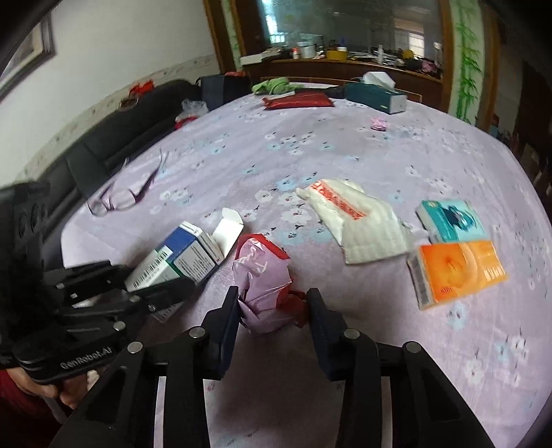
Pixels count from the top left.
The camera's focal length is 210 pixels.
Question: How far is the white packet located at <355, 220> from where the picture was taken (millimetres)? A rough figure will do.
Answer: 143 mm

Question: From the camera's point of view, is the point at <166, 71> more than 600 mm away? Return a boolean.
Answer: True

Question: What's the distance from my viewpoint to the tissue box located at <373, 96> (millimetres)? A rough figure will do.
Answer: 378 mm

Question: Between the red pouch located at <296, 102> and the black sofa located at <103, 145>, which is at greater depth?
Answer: The black sofa

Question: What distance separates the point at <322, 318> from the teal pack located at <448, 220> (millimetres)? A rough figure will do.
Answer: 159 mm

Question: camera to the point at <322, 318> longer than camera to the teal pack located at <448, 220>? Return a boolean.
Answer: False

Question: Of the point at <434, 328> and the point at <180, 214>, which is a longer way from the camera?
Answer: The point at <180, 214>

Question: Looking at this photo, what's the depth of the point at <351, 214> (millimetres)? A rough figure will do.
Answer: 154 mm

